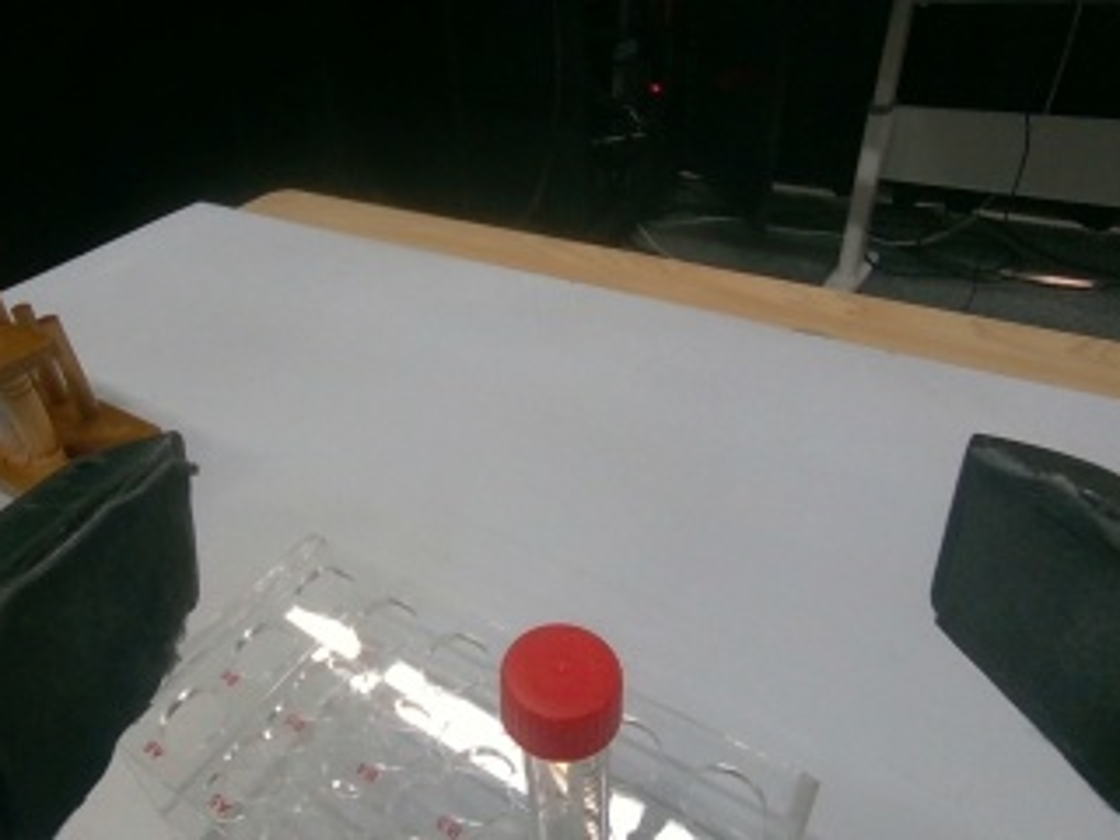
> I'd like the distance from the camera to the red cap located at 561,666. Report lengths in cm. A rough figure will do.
About 13 centimetres
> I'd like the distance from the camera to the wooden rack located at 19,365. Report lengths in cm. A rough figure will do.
About 32 centimetres
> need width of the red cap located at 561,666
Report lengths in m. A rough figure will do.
About 0.02 metres
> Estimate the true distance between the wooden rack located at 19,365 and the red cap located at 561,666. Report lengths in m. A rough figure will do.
About 0.30 metres
